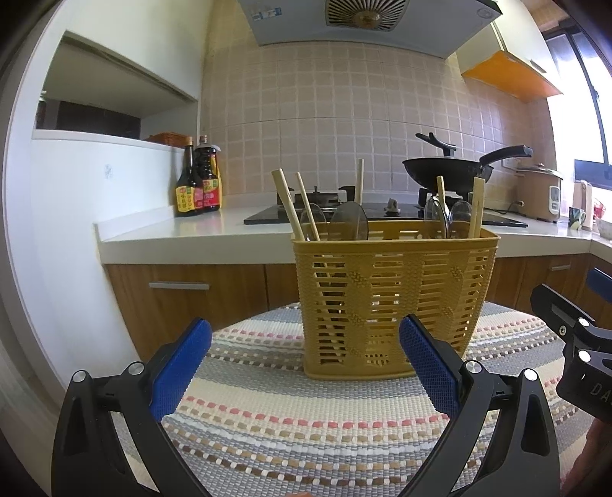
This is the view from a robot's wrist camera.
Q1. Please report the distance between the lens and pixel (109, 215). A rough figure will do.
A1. 41 cm

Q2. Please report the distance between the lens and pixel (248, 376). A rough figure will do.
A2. 22 cm

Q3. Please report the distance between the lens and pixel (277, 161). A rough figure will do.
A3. 88 cm

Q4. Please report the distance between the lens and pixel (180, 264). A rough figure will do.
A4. 38 cm

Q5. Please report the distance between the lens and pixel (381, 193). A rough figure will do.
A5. 90 cm

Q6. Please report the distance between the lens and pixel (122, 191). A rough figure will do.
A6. 45 cm

